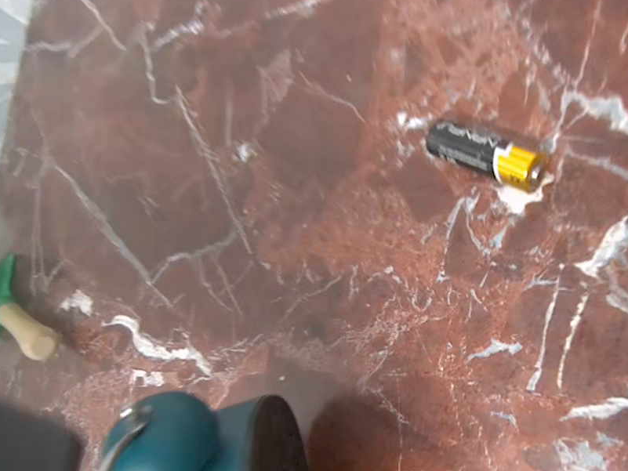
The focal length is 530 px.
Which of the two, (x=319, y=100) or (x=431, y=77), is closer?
(x=431, y=77)

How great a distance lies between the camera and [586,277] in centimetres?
16.7

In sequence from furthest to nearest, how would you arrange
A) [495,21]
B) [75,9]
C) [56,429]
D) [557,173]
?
[75,9]
[495,21]
[557,173]
[56,429]

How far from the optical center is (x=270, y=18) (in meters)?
0.328

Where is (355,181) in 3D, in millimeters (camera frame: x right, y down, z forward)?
(21, -23, 255)

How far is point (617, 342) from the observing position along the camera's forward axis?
15.4cm

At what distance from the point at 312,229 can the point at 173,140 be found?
0.480 ft

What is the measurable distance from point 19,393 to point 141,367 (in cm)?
17.7

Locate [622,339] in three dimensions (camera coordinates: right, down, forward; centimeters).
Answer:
(10.0, 3.1, 15.3)

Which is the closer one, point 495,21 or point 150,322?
point 495,21

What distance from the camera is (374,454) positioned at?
8.38 inches

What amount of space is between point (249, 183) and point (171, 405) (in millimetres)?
153

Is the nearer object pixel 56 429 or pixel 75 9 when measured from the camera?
pixel 56 429

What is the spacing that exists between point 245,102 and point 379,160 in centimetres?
11.1

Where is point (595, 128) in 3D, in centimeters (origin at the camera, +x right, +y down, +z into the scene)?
(9.9, -3.6, 17.7)

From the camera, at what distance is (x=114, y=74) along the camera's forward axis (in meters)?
0.452

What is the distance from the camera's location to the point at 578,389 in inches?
6.28

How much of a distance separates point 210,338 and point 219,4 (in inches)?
7.66

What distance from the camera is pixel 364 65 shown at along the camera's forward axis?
267mm

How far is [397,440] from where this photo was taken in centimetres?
20.7

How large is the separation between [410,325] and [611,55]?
120 millimetres

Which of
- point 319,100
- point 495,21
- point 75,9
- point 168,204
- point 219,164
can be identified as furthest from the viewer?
point 75,9

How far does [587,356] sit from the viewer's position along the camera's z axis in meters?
0.160
